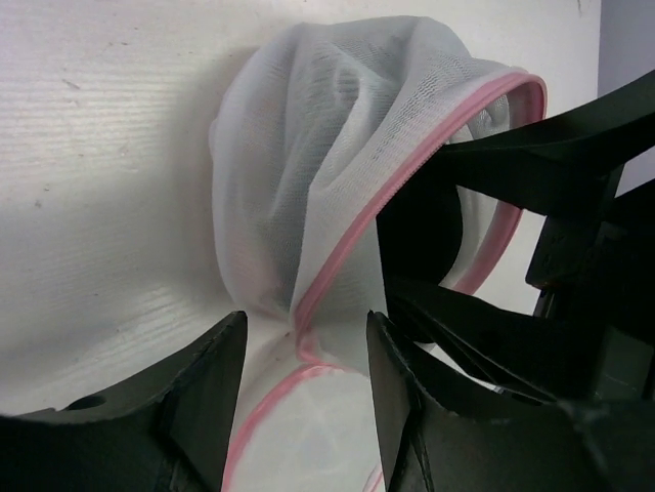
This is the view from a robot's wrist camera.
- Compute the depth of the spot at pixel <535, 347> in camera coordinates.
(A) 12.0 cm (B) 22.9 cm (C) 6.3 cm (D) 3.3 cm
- A
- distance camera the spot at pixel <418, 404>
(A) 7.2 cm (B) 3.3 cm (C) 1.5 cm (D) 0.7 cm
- A
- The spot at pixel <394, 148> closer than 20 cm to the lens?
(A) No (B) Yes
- B
